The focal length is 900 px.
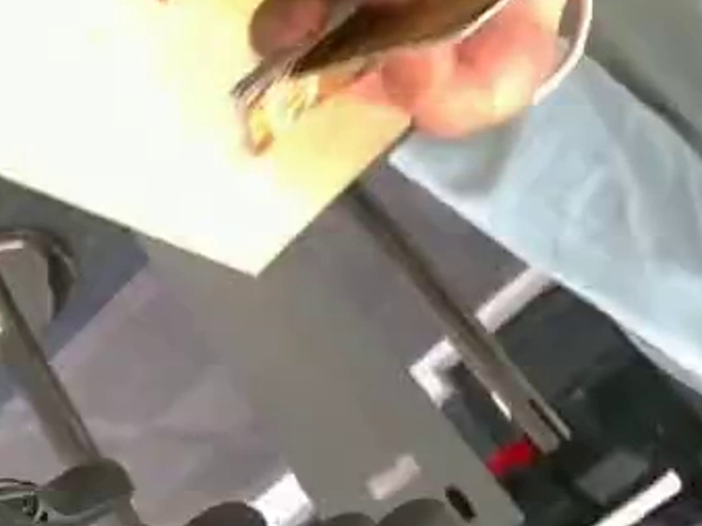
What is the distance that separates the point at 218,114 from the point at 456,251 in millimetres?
2422

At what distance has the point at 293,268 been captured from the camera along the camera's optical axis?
128.0cm

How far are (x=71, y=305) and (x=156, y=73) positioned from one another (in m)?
1.49

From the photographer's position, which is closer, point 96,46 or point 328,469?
point 96,46

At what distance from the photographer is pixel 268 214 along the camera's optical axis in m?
0.68

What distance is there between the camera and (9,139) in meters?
0.47

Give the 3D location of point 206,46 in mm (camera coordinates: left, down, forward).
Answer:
(84, -123, 509)

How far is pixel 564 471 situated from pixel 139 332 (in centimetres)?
121.5

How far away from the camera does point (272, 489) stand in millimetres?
3528

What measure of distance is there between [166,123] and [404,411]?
26.86 inches

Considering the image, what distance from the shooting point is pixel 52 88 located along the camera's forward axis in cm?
45.9

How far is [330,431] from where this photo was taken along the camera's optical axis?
114.7 cm

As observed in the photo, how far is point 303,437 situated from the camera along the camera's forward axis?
1.15 metres

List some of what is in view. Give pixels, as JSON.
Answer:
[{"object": "brown card", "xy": [390, 21]}]

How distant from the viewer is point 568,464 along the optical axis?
3.874 ft

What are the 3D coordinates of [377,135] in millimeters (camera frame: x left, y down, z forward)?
(-18, -96, 692)
